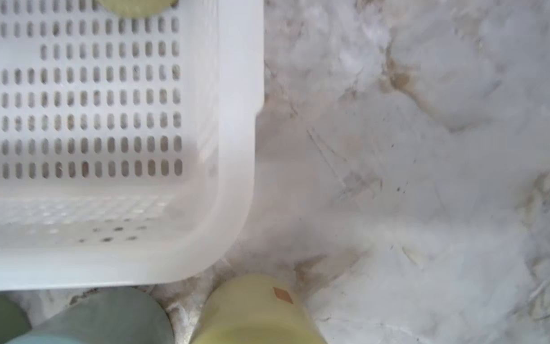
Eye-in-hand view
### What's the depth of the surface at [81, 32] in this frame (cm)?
Roughly 22 cm.

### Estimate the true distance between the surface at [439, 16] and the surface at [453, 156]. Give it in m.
Roughly 0.10 m.

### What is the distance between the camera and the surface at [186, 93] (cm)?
Roughly 22 cm.

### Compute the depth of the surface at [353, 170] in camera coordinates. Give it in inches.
Roughly 9 in.

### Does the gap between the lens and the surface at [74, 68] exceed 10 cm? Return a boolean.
True

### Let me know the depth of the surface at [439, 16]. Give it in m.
Roughly 0.25 m.

